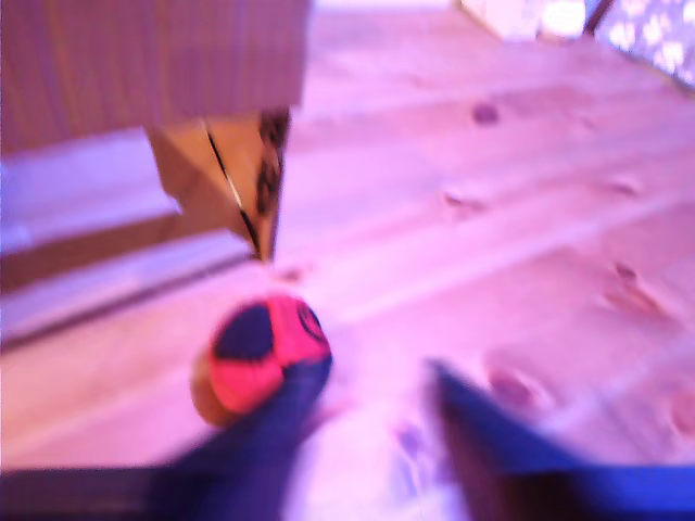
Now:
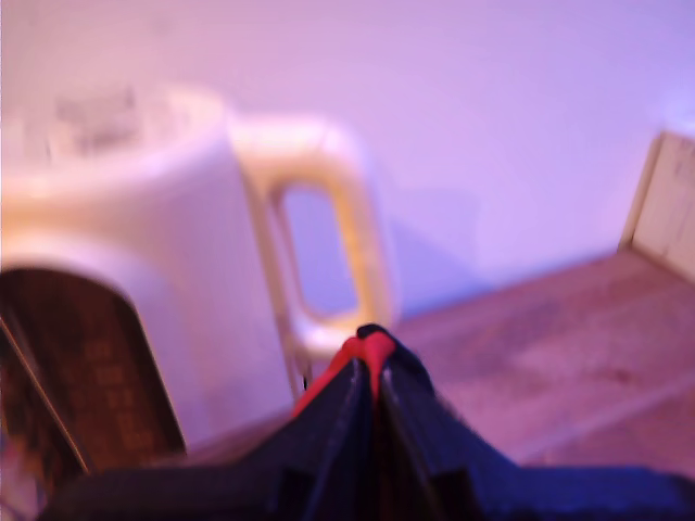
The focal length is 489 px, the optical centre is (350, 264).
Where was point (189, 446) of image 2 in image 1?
out of view
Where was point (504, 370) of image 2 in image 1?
[315, 60]
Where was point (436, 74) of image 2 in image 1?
out of view
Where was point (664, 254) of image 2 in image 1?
[482, 15]
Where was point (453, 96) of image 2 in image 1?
out of view
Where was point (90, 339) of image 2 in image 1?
out of view
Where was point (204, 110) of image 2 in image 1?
out of view
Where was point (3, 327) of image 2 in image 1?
out of view
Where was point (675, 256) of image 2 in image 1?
[490, 15]
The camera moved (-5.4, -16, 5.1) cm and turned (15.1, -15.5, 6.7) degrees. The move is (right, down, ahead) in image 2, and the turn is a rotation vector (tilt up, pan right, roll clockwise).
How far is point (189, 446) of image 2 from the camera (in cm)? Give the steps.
In image 1: out of view, so can't triangulate
Depth by eye ~ 26.3 cm
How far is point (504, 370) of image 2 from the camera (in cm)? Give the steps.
In image 1: (315, 60)
Lens distortion: small
Corrected for the turn = (315, 60) rotated by (-15.1, 15.5, -6.7) degrees = (432, 196)
Shift in y = 196 - 370 = -174 px
Pixels from centre = 196 - 264 = -68 px
Depth = (focal length * move down - pixels from centre * move ahead) / shift = (489 * (-16) - (-68) * 5.1) / (-174) = (-7824 - (-346.8)) / (-174) = -7477.2 / (-174) = 43.0 cm
